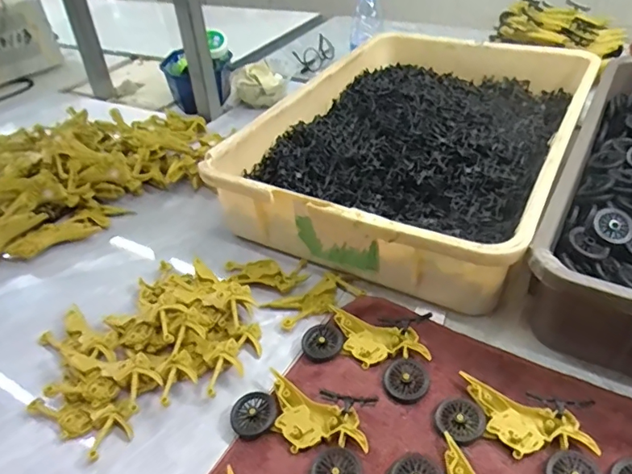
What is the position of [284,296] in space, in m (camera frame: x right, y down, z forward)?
(-0.032, 0.061, 0.521)

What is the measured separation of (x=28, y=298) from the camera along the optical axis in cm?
55.0

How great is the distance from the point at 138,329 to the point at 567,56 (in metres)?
0.719

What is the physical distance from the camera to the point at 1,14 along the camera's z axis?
3.469ft

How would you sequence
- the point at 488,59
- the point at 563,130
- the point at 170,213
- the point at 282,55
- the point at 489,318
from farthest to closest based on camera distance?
the point at 282,55 > the point at 488,59 > the point at 170,213 > the point at 563,130 > the point at 489,318

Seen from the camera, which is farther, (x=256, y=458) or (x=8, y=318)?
(x=8, y=318)

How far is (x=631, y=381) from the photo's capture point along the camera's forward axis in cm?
42.2

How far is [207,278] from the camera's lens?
1.718ft

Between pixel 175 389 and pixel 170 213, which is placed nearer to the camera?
pixel 175 389

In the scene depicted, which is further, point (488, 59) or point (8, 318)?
point (488, 59)

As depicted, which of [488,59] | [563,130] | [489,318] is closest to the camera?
[489,318]

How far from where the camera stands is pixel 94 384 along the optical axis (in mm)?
434

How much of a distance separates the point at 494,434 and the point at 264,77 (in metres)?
0.666

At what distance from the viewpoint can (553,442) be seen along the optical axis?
0.375 meters

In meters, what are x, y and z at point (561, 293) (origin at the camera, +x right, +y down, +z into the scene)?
(0.195, 0.045, 0.401)

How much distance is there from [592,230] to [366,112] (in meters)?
0.345

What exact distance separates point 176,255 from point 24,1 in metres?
0.746

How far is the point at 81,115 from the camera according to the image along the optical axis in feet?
2.617

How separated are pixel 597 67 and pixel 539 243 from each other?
16.68 inches

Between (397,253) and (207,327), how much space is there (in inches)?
7.66

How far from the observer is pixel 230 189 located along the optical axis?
0.546 metres

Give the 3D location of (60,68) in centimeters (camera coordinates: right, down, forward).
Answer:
(-56.7, -37.4, 111.9)

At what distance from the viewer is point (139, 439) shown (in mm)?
416
